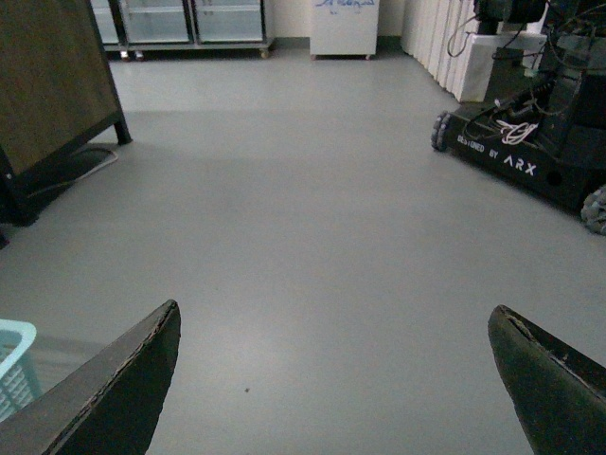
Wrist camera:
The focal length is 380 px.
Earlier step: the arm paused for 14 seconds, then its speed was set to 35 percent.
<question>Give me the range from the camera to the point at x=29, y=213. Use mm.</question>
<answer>1047</answer>
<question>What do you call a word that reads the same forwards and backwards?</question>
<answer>A palindrome</answer>
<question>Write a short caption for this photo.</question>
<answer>A robot gripper faces an open grey floor in a room with equipment around its edges.</answer>
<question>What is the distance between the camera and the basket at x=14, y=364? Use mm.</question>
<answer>435</answer>
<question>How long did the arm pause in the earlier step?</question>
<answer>The arm paused for 14 seconds.</answer>
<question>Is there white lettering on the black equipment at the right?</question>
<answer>Yes, there is.</answer>
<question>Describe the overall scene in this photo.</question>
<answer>The view looks across a wide, mostly empty grey floor in an indoor room, with two dark gripper fingers reaching in from the lower corners. Black wheeled equipment stands on the right, and a dark panel or piece of furniture is on the left. White and glass-fronted units line the far end of the room.</answer>
